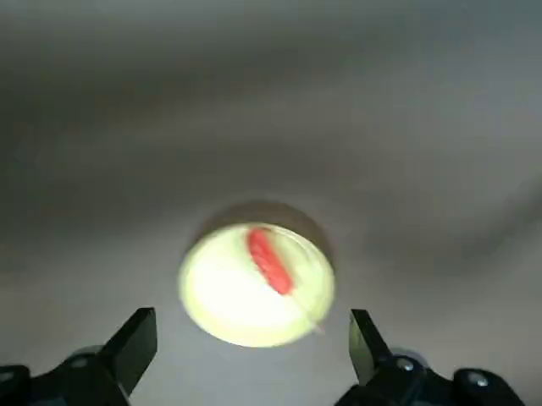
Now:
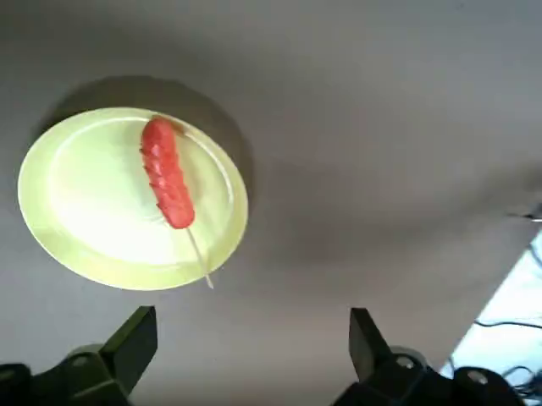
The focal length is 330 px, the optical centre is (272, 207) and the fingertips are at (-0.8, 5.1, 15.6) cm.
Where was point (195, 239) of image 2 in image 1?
[299, 300]
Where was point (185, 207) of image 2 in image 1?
[286, 279]
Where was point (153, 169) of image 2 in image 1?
[259, 260]
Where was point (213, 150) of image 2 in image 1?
[293, 235]
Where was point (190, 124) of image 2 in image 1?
[273, 225]
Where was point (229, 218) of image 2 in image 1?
[320, 278]
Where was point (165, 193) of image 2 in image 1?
[270, 274]
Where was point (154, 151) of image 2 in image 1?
[257, 250]
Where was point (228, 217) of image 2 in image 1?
[319, 278]
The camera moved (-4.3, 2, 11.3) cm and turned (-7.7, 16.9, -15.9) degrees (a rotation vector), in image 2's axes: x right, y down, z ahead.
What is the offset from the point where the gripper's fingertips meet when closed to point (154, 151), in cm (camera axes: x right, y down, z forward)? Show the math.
In image 1: (257, 250)
Lens distortion: small
With the camera's turn undone = (257, 250) rotated by (7.7, -16.9, 15.9) degrees = (151, 187)
Shift in y = 187 − 151 = 36 px
Pixels from centre = 187 − 207 = -20 px
Depth = (focal length × move down − pixels from centre × move ahead) / shift = (330 × 2 − (-20) × 11.3) / 36 = (660 − (-226)) / 36 = 886 / 36 = 24.6 cm
Right of the camera = (x − centre x) × depth / focal length = (154 − 272) × 24.6 / 330 = -8.8 cm
Down from the camera = (y − centre y) × depth / focal length = (151 − 207) × 24.6 / 330 = -4.2 cm
Offset = (right, down, depth) − fingertips = (-8.8, -4.2, 24.6) − (-0.8, 5.1, 15.6) = (-8.0, -9.3, 9.0) cm
Is that point where the fingertips would close? no
